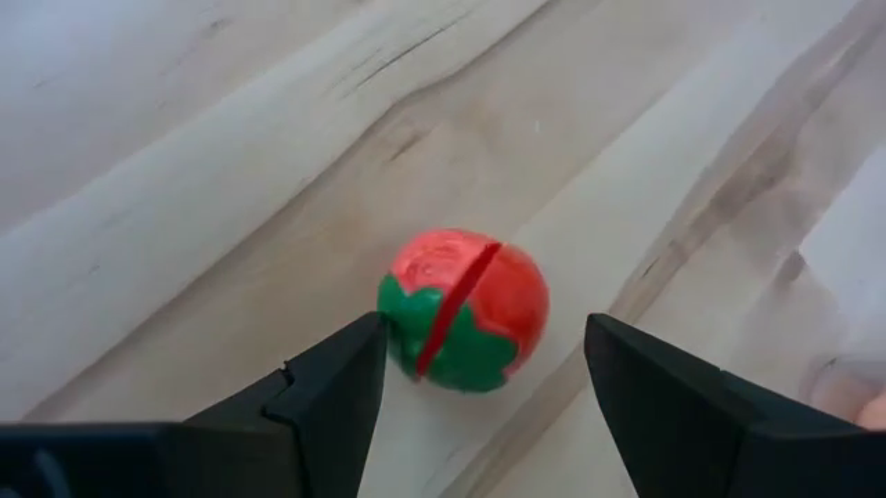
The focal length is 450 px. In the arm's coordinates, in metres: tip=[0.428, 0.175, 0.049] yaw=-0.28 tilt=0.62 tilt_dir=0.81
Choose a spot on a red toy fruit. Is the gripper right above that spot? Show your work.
Red toy fruit: at (464, 311)
Where the gripper would land: (488, 331)
Gap right in the image ≈ -0.007 m
Gap up in the image ≈ 0.004 m
Image right, in the arm's axes = (cos(yaw), sin(yaw)) = (cos(-0.28), sin(-0.28)) = (0.961, -0.276)
Image up, in the arm's axes = (-sin(yaw), cos(yaw)) = (0.276, 0.961)
Move = gap right × image right + gap up × image up = -0.007 × (0.961, -0.276) + 0.004 × (0.276, 0.961) = (-0.006, 0.006) m
Target = tip + move = (0.428, 0.175) + (-0.006, 0.006) = (0.422, 0.181) m
Length of the move = √((-0.006)² + 0.006²) = 0.008 m
Lined up (within 0.02 m)? 0.008 < 0.02, so yes
